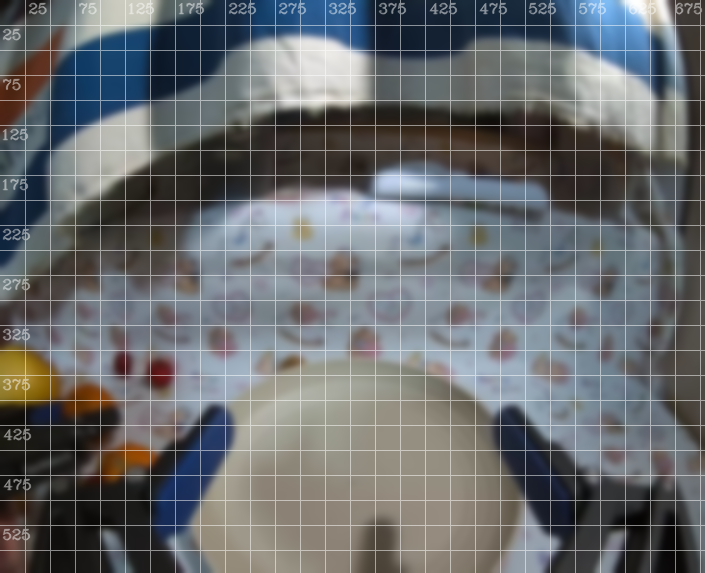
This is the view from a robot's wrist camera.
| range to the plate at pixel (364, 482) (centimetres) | 16.2 |
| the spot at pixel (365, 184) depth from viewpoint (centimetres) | 28.9 |
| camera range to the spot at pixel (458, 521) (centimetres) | 13.2 |
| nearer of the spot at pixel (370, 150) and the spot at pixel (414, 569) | spot at pixel (414, 569) |
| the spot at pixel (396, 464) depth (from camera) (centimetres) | 17.3 |
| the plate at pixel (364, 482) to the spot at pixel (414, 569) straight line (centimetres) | 6.4 |
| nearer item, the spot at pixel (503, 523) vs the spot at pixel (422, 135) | spot at pixel (503, 523) |
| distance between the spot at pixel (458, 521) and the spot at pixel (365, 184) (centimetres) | 28.1 |
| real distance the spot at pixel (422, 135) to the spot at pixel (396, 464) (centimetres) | 32.6 |
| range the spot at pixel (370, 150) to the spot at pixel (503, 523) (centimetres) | 34.9 |
